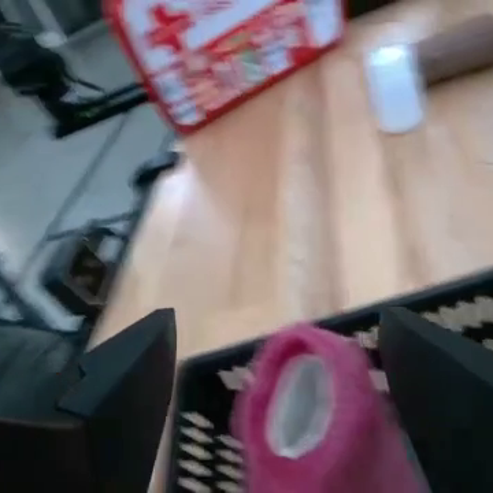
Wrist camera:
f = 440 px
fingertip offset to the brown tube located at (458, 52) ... 0.174 m right, 0.081 m up, 0.300 m forward
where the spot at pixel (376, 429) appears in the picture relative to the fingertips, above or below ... below
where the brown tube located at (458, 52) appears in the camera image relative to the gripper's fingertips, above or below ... above
